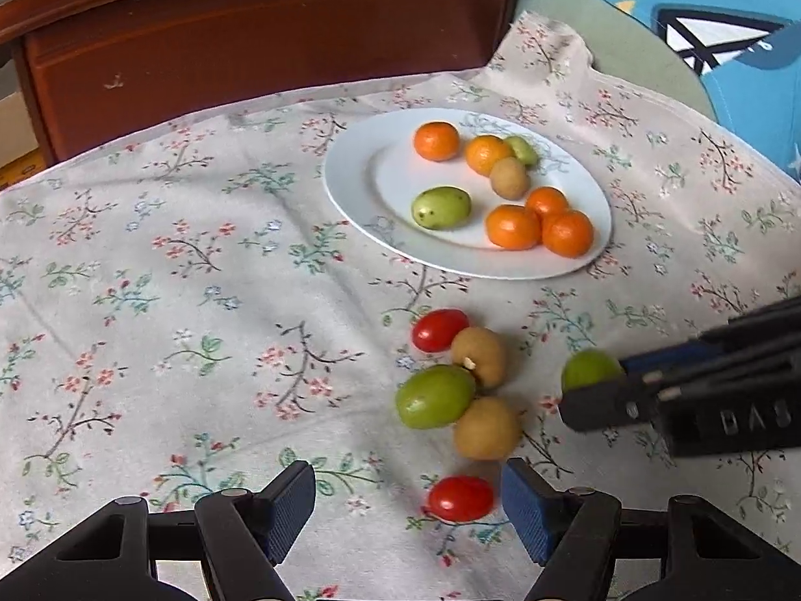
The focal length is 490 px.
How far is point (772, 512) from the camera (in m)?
0.200
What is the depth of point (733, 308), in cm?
29.1
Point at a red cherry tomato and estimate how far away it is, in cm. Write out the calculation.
Pixel: (460, 498)
Edges: (458, 523), (463, 475)
Size in pixels = √((463 - 458)² + (523 - 475)²) = 48 px
Real size ≈ 1.9 cm
Distance = focal length · real size / size in pixels = 490 · 1.9 / 48 = 19.4 cm
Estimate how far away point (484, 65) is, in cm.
44.3
